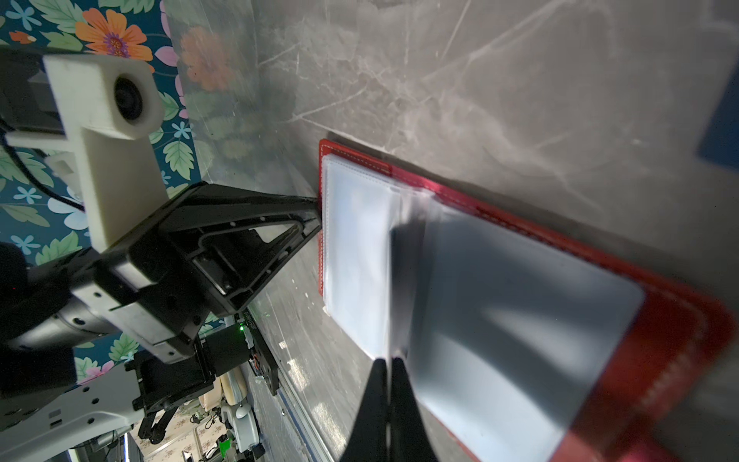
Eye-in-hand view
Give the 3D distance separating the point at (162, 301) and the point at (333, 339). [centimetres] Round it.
12 centimetres.
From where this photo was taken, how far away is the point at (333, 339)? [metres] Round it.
0.21 metres.
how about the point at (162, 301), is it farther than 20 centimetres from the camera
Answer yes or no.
No.
